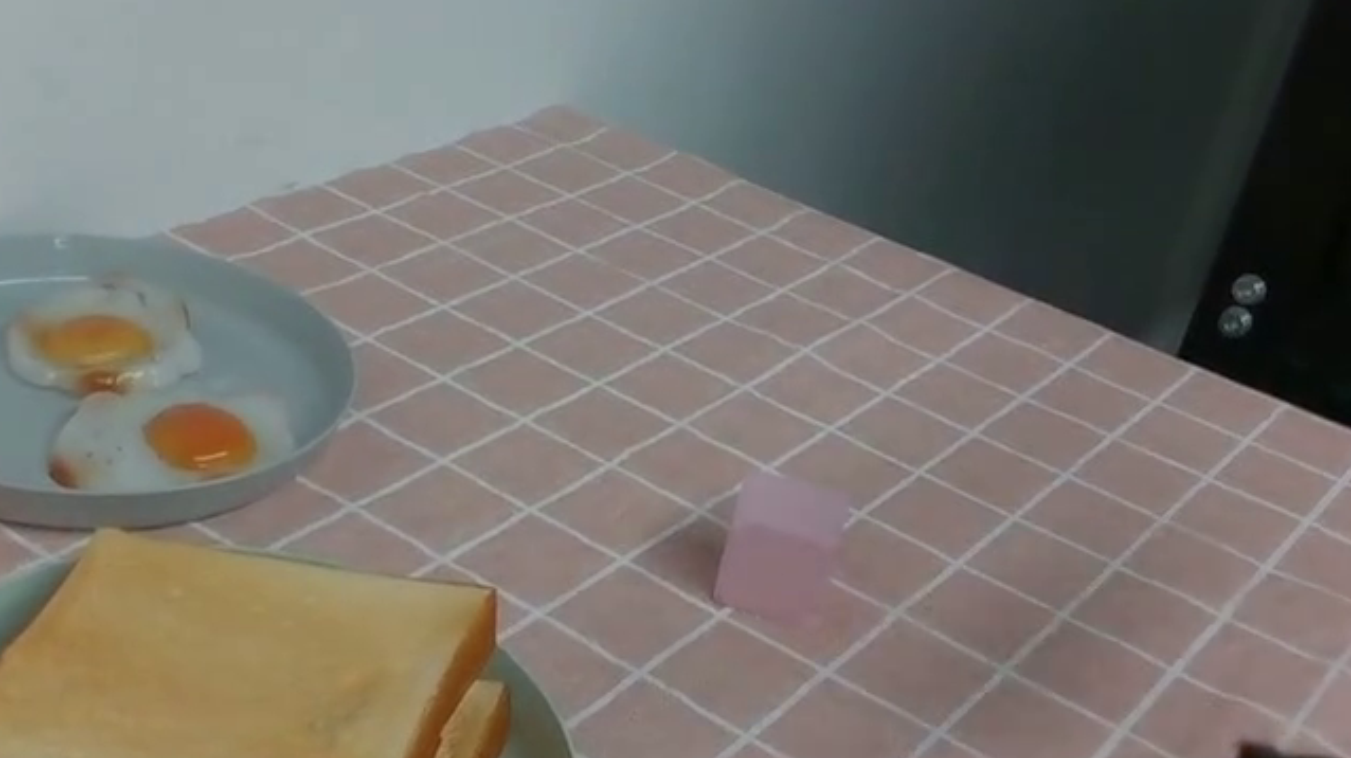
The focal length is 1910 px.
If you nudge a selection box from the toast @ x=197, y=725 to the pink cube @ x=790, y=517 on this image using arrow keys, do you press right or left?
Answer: Right.
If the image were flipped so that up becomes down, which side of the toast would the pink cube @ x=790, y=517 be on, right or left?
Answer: Right.
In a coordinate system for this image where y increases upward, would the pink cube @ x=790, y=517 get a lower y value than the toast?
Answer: No.
